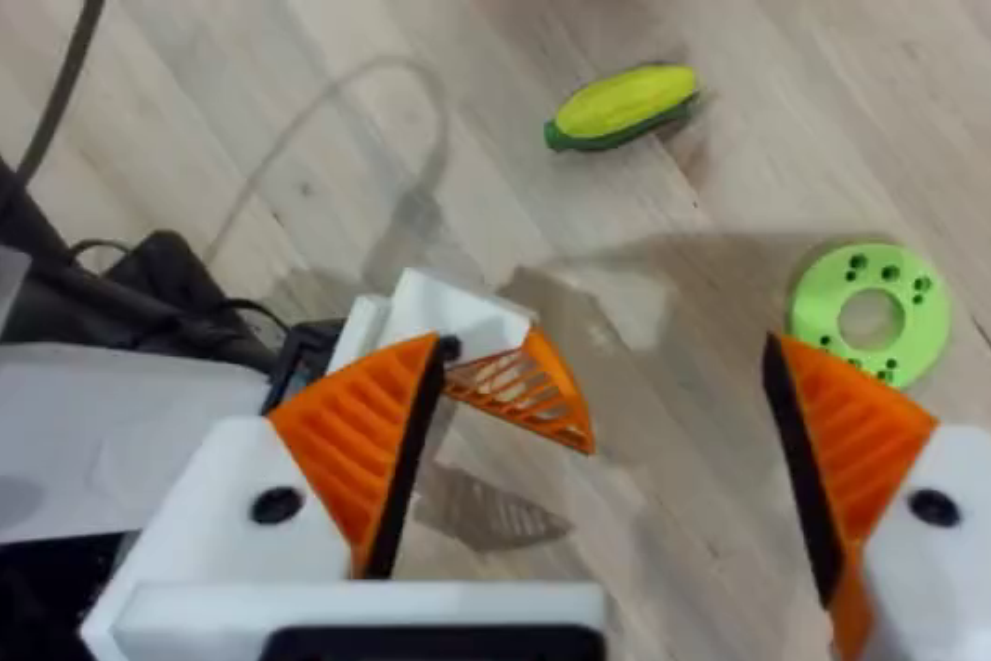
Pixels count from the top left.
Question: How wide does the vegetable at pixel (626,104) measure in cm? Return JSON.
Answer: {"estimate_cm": 4}

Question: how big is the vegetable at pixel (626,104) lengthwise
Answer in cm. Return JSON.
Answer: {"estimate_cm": 10}

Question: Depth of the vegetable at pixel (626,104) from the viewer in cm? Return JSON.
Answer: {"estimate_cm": 39}

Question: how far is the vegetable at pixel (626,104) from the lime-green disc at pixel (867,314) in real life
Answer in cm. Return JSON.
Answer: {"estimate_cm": 19}

